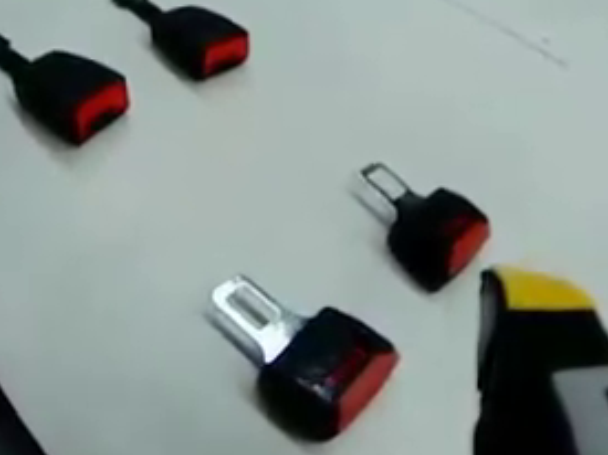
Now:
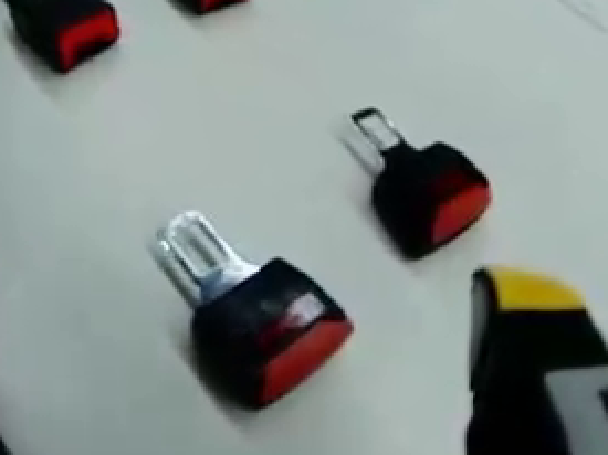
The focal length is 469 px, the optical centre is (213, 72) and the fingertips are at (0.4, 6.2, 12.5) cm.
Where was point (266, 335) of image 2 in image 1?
[333, 374]
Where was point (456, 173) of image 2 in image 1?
[459, 214]
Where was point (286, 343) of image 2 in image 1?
[350, 379]
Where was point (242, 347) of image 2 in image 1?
[310, 388]
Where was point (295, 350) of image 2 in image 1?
[357, 384]
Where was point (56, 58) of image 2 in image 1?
[70, 131]
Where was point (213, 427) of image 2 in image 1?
out of view
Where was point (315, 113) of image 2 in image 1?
[322, 172]
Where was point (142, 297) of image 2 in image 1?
[201, 357]
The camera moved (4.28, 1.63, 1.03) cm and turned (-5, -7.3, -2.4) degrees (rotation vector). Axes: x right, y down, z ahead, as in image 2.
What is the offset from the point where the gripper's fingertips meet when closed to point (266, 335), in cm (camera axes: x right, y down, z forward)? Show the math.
Same point in image 1: (333, 374)
Lens distortion: too large to triangulate
Depth by eye ≈ 14.2 cm
Right of the camera ≈ 1.8 cm
Down from the camera ≈ 9.0 cm
From the fingertips = (right, down, depth) - fingertips = (1.8, 9.0, 14.2) - (0.4, 6.2, 12.5) = (1.4, 2.8, 1.7) cm
Would closing now pinch that exact spot? no
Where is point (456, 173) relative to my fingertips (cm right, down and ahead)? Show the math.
Same point in image 1: (459, 214)
Lens distortion: too large to triangulate
Depth by eye ≈ 19.5 cm
Right of the camera ≈ 11.4 cm
Down from the camera ≈ 4.7 cm
From the fingertips = (right, down, depth) - fingertips = (11.4, 4.7, 19.5) - (0.4, 6.2, 12.5) = (11.0, -1.5, 7.0) cm
Would closing now pinch that exact spot? no
